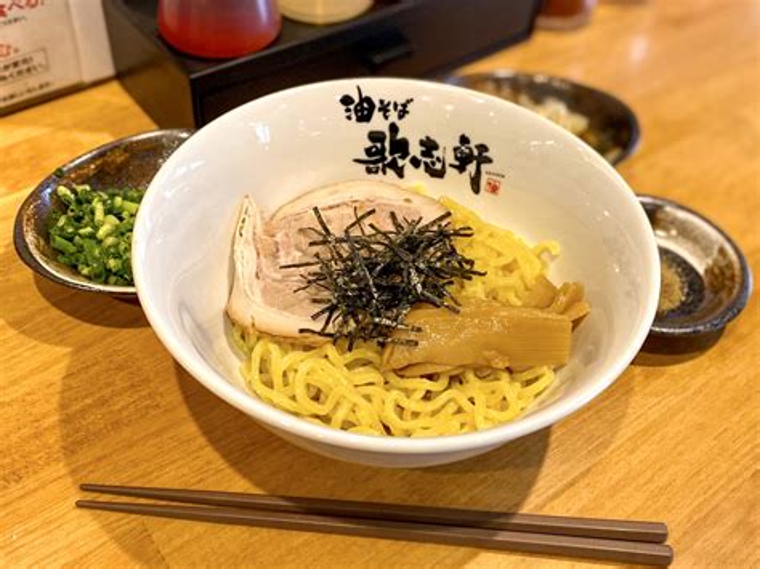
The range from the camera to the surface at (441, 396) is 0.466m.
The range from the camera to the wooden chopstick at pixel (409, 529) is 0.454m.
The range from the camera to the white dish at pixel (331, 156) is 0.534m.
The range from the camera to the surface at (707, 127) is 0.680m.
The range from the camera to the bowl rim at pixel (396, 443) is 0.403m.
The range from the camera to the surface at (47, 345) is 0.512m.
